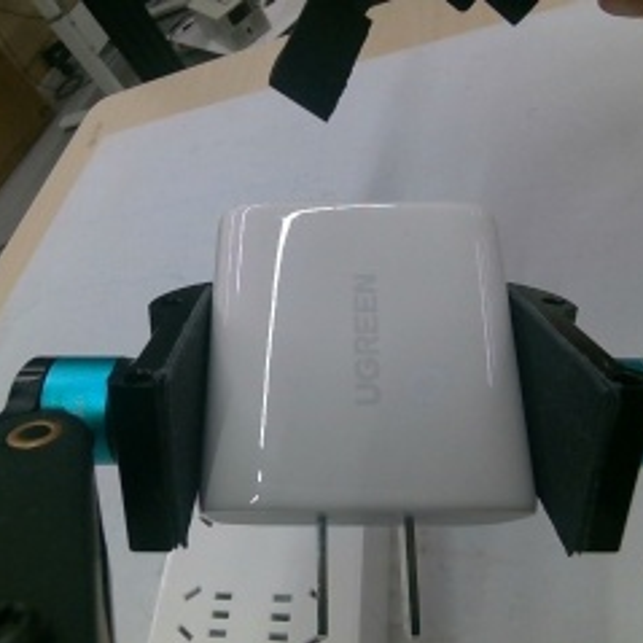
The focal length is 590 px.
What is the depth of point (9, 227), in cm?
211.5
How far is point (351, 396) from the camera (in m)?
0.087
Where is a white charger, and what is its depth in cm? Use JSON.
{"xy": [364, 423], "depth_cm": 8.5}
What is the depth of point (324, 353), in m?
0.090
